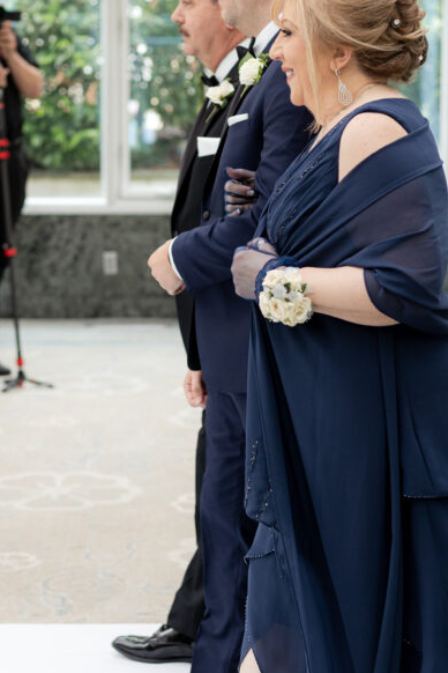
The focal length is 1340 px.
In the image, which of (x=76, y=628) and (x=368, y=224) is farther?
(x=76, y=628)

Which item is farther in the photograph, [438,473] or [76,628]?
[76,628]

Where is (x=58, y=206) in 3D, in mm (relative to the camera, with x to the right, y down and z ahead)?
(-1058, -829, 8521)

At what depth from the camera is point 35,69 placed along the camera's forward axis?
6.35m

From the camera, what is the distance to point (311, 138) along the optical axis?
236 cm

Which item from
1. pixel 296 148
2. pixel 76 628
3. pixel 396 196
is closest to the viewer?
pixel 396 196

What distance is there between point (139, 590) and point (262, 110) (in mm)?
1735

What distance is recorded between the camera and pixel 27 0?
849cm

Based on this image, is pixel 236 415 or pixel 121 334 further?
pixel 121 334

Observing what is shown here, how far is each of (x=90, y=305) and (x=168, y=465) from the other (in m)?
3.50

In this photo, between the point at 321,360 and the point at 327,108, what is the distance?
0.39 metres

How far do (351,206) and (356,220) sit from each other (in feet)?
0.07

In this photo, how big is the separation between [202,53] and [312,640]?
1.37m

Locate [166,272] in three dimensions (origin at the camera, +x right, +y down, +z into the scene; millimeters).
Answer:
(-109, -122, 2553)

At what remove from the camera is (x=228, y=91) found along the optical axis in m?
2.65

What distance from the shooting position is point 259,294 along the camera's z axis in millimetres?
2038

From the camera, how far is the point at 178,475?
16.2 feet

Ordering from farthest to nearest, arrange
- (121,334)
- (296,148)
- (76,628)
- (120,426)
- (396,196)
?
(121,334) > (120,426) > (76,628) > (296,148) > (396,196)

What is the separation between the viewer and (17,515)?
14.5 feet

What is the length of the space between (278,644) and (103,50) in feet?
22.6

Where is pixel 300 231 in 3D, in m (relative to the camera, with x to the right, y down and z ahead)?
(0.12, -0.16, 2.06)

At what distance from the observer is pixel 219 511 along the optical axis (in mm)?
2635

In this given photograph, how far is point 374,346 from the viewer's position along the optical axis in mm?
2008
